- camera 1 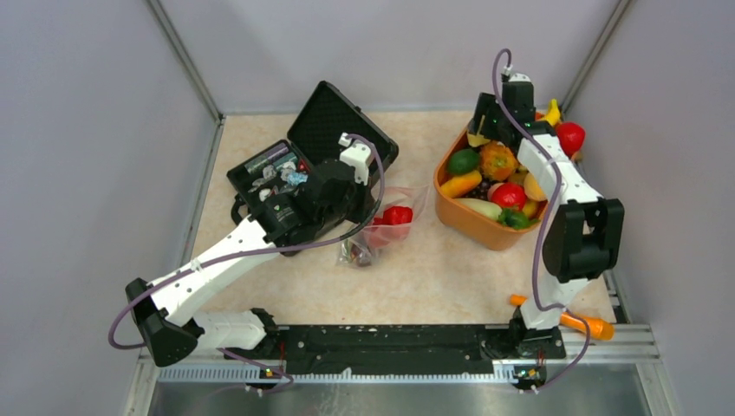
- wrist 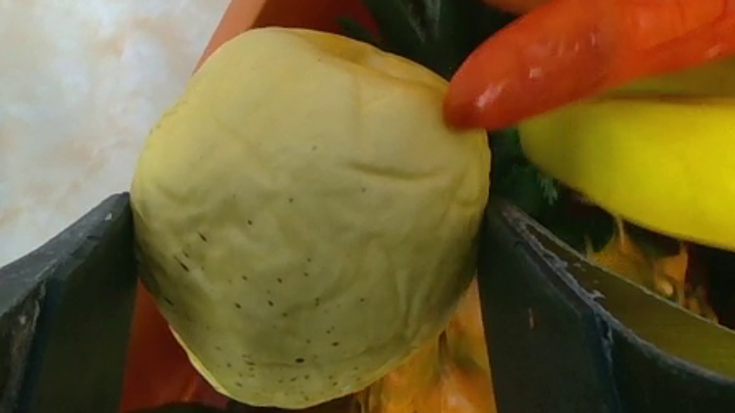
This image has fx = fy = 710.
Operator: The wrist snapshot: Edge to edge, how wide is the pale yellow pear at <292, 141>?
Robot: The breadth of the pale yellow pear at <292, 141> is about 0.064 m.
